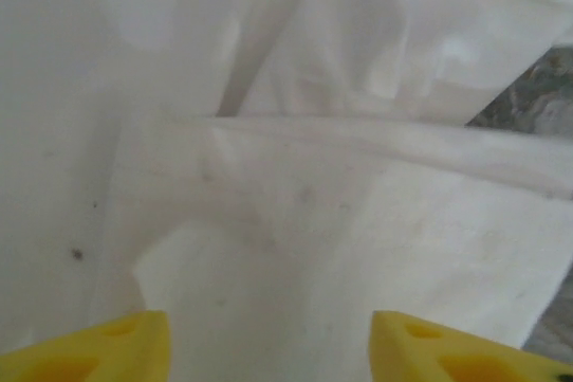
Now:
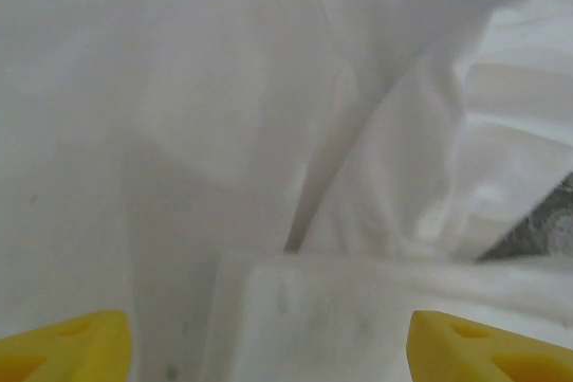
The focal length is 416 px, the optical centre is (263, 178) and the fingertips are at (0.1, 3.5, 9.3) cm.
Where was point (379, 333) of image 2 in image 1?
[323, 201]
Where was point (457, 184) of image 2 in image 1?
[413, 29]
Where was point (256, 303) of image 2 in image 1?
[171, 167]
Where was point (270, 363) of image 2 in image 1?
[190, 236]
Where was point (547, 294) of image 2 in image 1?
[528, 165]
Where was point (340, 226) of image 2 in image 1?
[279, 86]
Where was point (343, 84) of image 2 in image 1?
out of view
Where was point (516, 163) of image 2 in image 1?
[491, 21]
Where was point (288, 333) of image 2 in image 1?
[211, 202]
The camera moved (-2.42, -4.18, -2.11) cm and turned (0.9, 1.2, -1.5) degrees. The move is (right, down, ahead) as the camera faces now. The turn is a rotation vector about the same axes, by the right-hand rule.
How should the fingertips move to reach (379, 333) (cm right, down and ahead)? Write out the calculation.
In image 1: (323, 201)
Lens distortion: small
With the camera's turn undone = (323, 201) rotated by (-0.9, -1.2, 1.5) degrees = (313, 209)
Shift in y = 209 - 333 = -124 px
Pixels from centre = 209 - 178 = 31 px
Depth = (focal length * move down - pixels from centre * move ahead) / shift = (416 * (-4.18) - 31 * (-2.11)) / (-124) = (-1738.88 - (-65.41)) / (-124) = -1673.47 / (-124) = 13.5 cm
Right of the camera = (x - centre x) * depth / focal length = (379 - 263) * 13.5 / 416 = 3.8 cm
Down from the camera = (y - centre y) * depth / focal length = (333 - 178) * 13.5 / 416 = 5.0 cm
Offset = (right, down, depth) - fingertips = (3.8, 5.0, 13.5) - (0.1, 3.5, 9.3) = (3.7, 1.5, 4.2) cm
Between the fingers? no
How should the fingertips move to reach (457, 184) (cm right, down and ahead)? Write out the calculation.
In image 1: (413, 29)
Lens distortion: small
With the camera's turn undone = (413, 29) rotated by (-0.9, -1.2, 1.5) degrees = (406, 41)
Shift in y = 41 - 184 = -143 px
Pixels from centre = 41 - 178 = -137 px
Depth = (focal length * move down - pixels from centre * move ahead) / shift = (416 * (-4.18) - (-137) * (-2.11)) / (-143) = (-1738.88 - 289.07) / (-143) = -2027.95 / (-143) = 14.2 cm
Right of the camera = (x - centre x) * depth / focal length = (457 - 263) * 14.2 / 416 = 6.6 cm
Down from the camera = (y - centre y) * depth / focal length = (184 - 178) * 14.2 / 416 = 0.2 cm
Offset = (right, down, depth) - fingertips = (6.6, 0.2, 14.2) - (0.1, 3.5, 9.3) = (6.5, -3.3, 4.9) cm
Between the fingers? no
